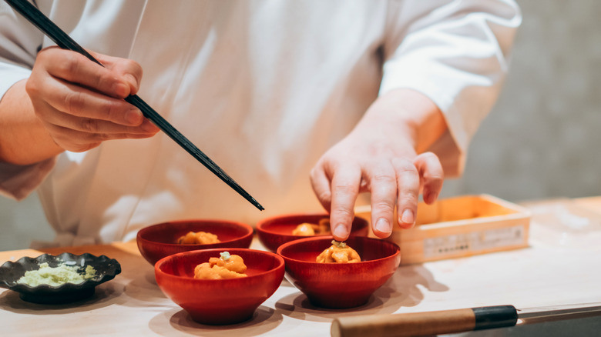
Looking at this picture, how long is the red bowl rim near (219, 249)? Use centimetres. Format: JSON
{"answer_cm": 10.6}
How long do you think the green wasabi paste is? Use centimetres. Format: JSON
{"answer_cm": 6.7}
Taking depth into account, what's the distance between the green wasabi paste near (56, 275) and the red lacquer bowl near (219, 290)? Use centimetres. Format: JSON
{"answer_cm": 15.9}
